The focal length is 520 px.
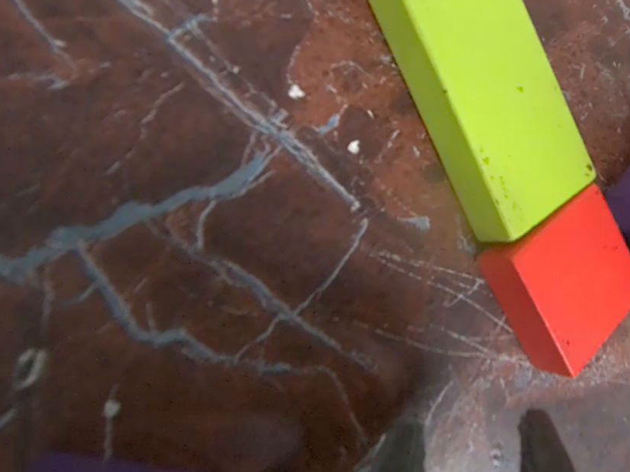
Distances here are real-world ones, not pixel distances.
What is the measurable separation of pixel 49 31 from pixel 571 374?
0.375 ft

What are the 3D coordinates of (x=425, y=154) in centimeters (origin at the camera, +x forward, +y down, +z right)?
(11.4, -1.7, 2.4)

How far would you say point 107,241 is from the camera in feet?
0.33

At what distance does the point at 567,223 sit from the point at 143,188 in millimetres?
83

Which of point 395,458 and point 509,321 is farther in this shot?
point 509,321

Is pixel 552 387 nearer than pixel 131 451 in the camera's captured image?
No

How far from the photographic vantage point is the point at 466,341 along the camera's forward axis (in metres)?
0.12

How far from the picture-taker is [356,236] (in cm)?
11.0

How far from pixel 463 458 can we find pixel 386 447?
0.03 meters

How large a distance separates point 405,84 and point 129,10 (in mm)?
53

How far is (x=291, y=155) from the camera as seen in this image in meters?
0.11

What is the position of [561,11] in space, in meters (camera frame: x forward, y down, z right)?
(0.125, -0.058, 0.066)

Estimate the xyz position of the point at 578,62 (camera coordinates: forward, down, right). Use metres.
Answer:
(0.126, -0.044, 0.072)

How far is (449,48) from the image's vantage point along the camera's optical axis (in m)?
0.10

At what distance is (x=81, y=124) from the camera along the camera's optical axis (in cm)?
9.9

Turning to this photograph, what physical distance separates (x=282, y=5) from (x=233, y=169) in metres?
0.03

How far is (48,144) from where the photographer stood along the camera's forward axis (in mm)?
98

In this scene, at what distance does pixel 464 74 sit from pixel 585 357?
0.06 meters

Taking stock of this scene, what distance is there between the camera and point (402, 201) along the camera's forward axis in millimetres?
112

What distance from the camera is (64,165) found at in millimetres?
98
